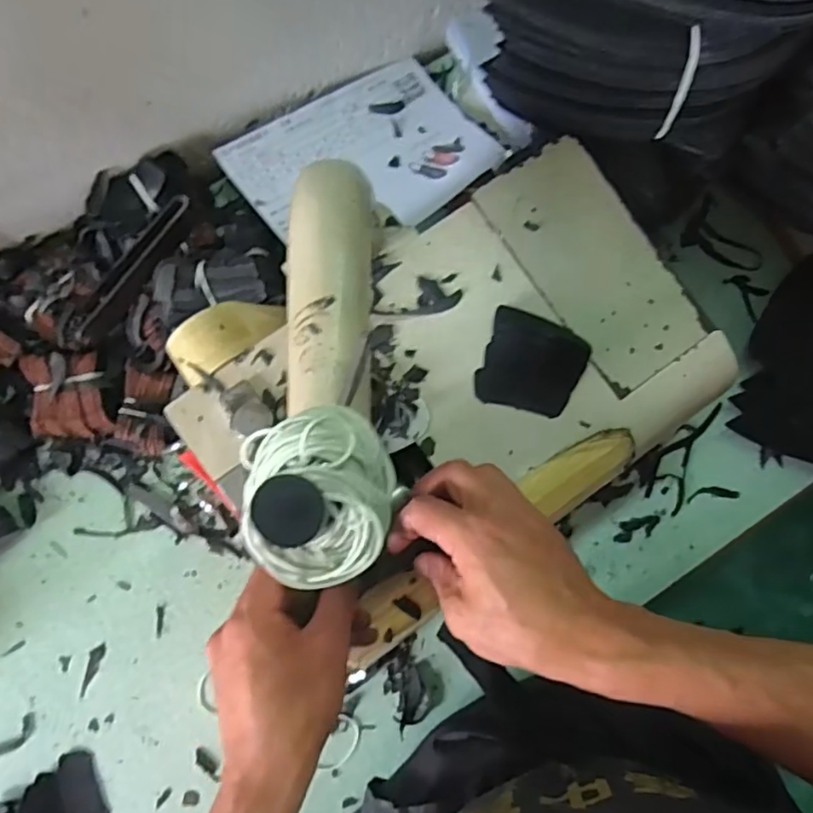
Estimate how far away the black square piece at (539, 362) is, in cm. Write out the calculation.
Edge pixels: (484, 348), (579, 381)
True size ≈ 6.9 cm
Size in the image = √((579 − 484)² + (381 − 348)²) = 101 px
Focal length ≈ 610 px
Distance from the camera = focal length × true size / size in the image = 610 × 6.9 / 101 = 41.7 cm
